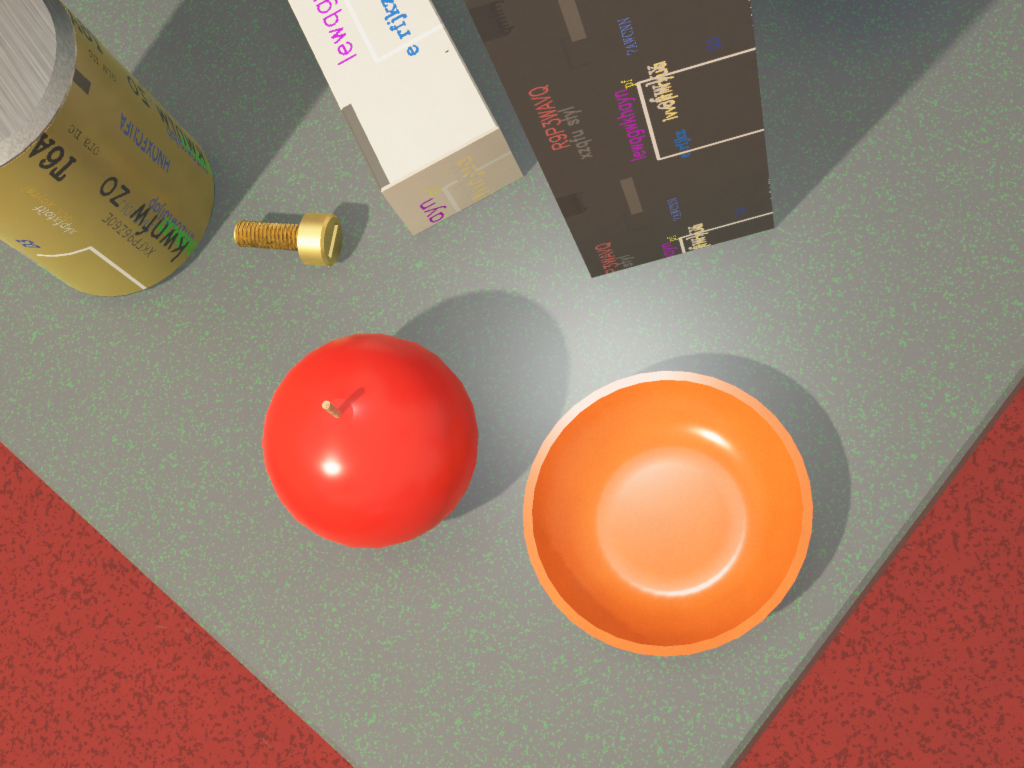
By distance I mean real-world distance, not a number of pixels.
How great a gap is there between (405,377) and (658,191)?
3.83 inches

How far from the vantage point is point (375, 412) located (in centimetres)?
41.0

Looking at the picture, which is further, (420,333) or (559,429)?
(420,333)

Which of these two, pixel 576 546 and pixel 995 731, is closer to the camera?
pixel 576 546

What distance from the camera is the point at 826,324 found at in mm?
451

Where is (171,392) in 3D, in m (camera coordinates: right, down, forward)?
(-0.125, 0.003, 0.499)

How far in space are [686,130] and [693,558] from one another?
0.137 meters

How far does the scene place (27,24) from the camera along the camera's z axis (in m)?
0.423

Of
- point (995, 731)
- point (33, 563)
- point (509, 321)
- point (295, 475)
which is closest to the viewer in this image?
point (295, 475)

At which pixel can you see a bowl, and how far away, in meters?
(667, 513), 0.441 meters

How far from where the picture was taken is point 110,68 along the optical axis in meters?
0.444

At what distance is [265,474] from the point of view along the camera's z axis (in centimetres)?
48.1

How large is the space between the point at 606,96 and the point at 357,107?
0.135 m

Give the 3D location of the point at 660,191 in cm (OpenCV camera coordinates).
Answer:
(4.6, -6.0, 42.1)

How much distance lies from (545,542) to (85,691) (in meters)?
0.819

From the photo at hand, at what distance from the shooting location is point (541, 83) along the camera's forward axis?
1.148 feet

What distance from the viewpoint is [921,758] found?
0.979 metres

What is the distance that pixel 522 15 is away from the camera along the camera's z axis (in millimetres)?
320
